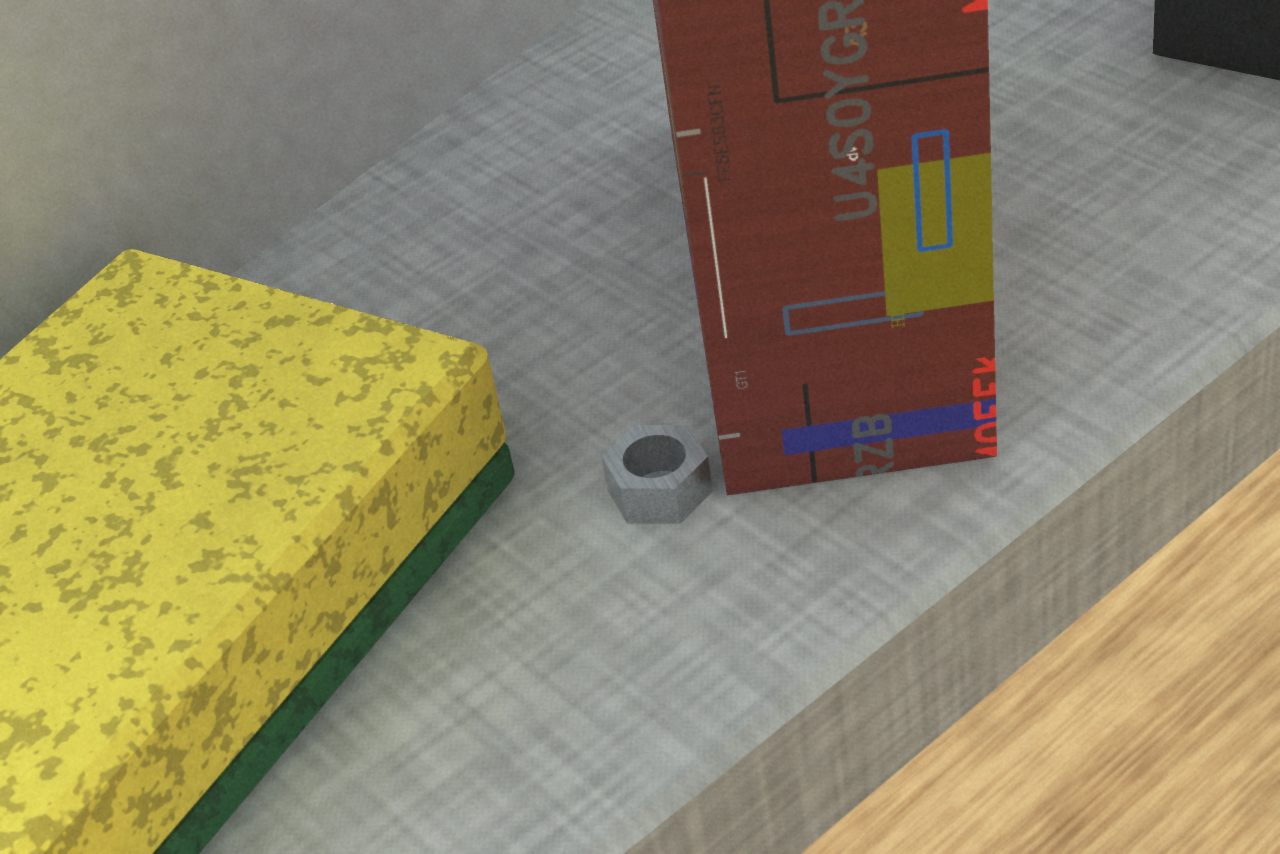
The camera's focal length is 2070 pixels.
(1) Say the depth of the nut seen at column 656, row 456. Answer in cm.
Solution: 28.7 cm.
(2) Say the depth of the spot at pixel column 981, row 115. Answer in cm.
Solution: 24.5 cm.
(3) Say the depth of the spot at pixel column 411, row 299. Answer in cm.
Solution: 32.7 cm.
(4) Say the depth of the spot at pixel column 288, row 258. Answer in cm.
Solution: 33.9 cm.
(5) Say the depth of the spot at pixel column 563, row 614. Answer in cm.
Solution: 27.1 cm.
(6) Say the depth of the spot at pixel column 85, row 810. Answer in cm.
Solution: 22.7 cm.
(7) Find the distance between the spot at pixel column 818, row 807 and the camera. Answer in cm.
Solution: 26.9 cm.
